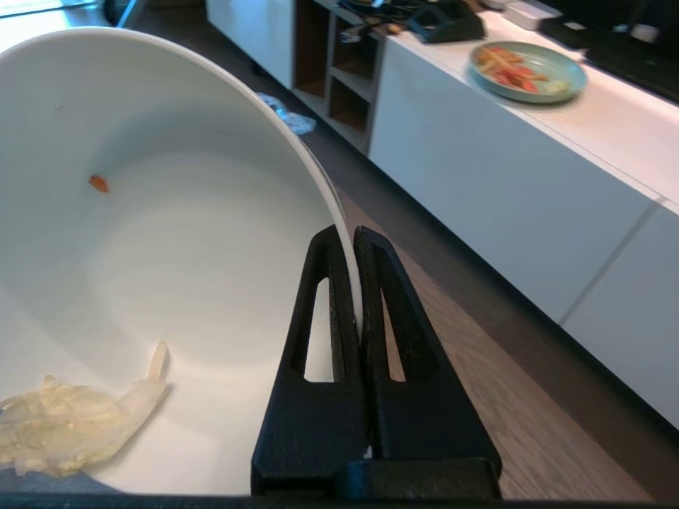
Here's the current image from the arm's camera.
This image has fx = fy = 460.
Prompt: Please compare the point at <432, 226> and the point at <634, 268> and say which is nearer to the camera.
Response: point at <634, 268>

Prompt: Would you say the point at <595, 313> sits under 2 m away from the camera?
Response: yes

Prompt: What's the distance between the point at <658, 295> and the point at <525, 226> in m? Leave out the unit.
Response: 0.223

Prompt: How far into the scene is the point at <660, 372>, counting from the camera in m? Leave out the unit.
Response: 0.716

